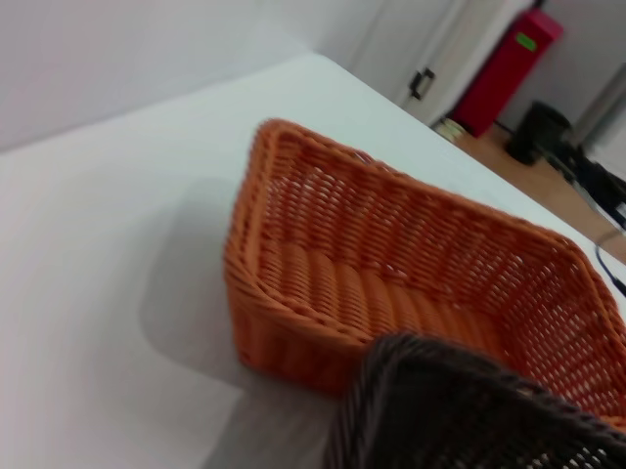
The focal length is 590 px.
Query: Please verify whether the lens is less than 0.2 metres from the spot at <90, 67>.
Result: No
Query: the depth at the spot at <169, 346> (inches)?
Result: Approx. 14.5 inches
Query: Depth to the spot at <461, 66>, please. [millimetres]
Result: Approx. 2698 millimetres
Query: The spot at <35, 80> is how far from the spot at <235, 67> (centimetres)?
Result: Approx. 27.8 centimetres
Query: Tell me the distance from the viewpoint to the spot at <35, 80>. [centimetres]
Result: Approx. 39.9 centimetres
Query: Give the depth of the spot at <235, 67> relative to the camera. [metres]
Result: Approx. 0.645 metres
